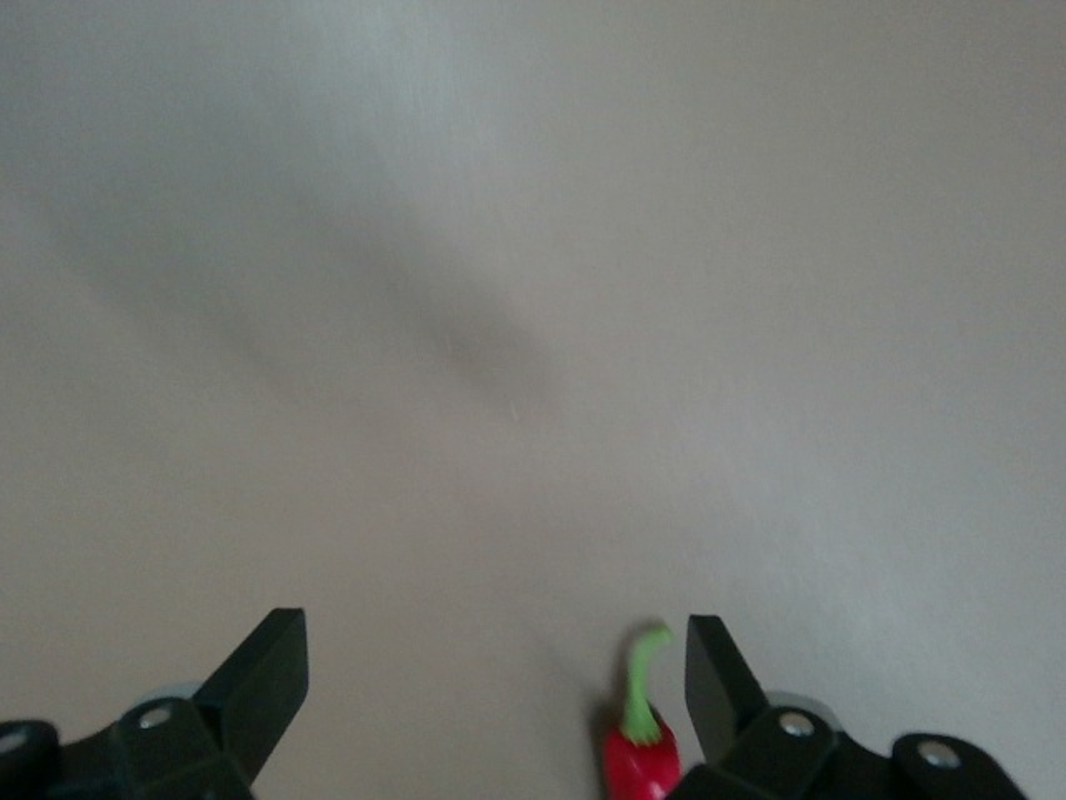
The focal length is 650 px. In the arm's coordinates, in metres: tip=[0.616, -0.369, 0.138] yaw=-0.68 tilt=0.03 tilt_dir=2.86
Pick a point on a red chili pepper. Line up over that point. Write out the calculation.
Red chili pepper: pixel (643, 750)
Where the gripper would land: (524, 509)
Error right in the picture ~ 0.054 m
Error up in the picture ~ -0.106 m
Picture right, in the arm's axes = (cos(yaw), sin(yaw)) = (cos(-0.68), sin(-0.68)) = (0.778, -0.629)
Picture up, in the arm's axes = (-sin(yaw), cos(yaw)) = (0.629, 0.778)
Move = error right * picture right + error up * picture up = 0.054 * (0.778, -0.629) + (-0.106) * (0.629, 0.778) = (-0.025, -0.116) m
New position = tip + move = (0.616, -0.369) + (-0.025, -0.116) = (0.591, -0.485) m
Length of the move = sqrt((-0.025)**2 + (-0.116)**2) = 0.119 m
Lined up before the move (within 0.02 m)? 0.119 >= 0.02, so no
